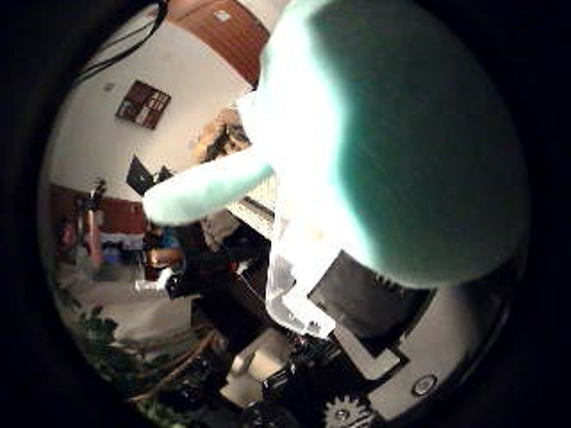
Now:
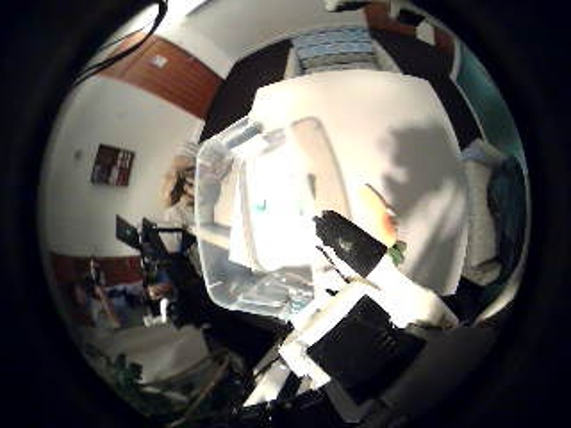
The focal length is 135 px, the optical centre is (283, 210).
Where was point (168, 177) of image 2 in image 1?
[208, 130]
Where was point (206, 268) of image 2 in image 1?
[274, 273]
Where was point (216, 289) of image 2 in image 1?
[277, 301]
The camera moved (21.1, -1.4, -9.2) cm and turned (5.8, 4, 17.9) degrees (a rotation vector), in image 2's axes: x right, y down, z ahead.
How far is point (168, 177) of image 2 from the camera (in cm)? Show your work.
Same point in image 1: (208, 130)
Lens distortion: too large to triangulate
Estimated depth ≈ 76.0 cm
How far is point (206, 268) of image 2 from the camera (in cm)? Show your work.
Same point in image 1: (274, 273)
Lens distortion: too large to triangulate
Estimated depth ≈ 30.8 cm
